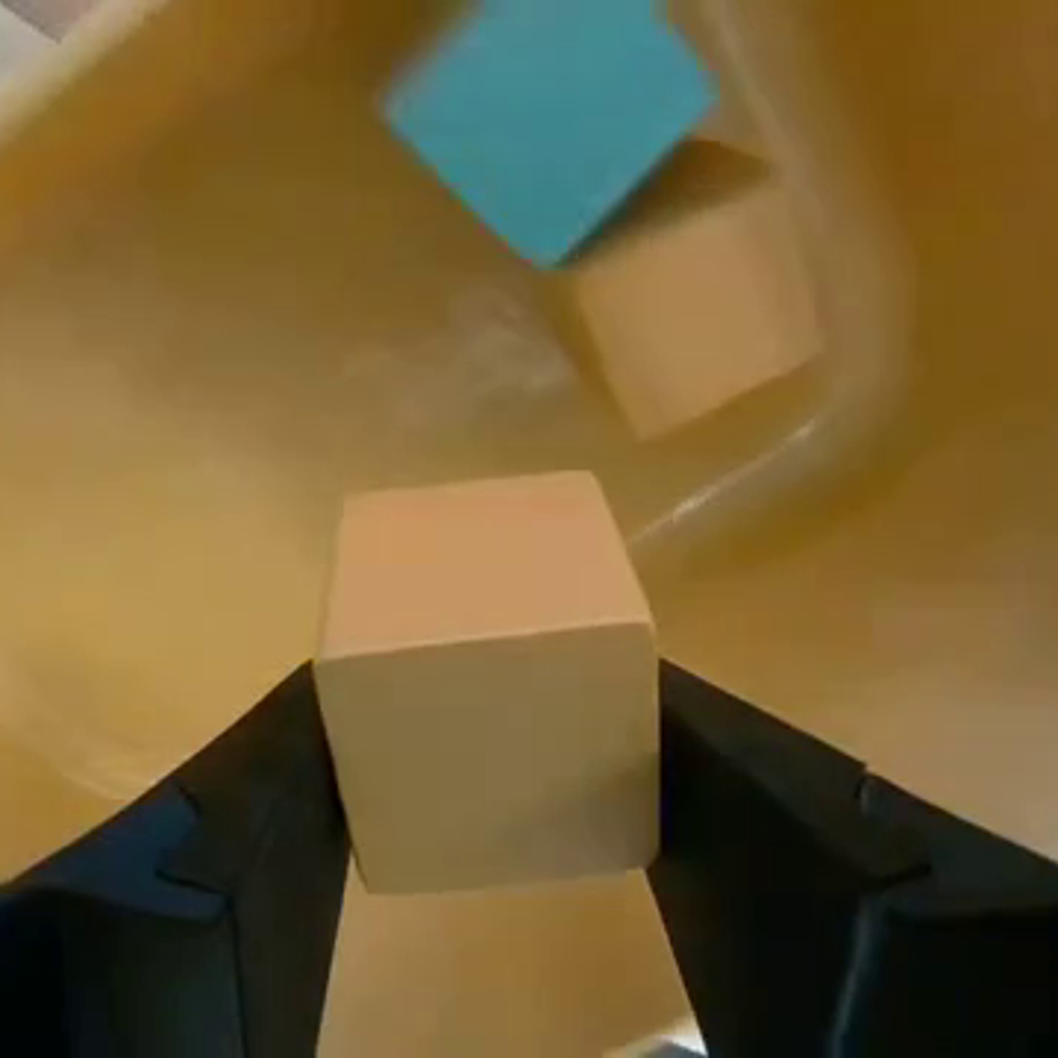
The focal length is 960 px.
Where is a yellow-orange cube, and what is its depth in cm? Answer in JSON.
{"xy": [495, 665], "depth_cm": 8.3}
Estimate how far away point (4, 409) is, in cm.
16.0
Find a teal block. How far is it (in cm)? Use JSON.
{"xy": [553, 119], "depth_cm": 11.4}
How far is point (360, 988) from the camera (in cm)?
16.0
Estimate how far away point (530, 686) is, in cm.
8.4
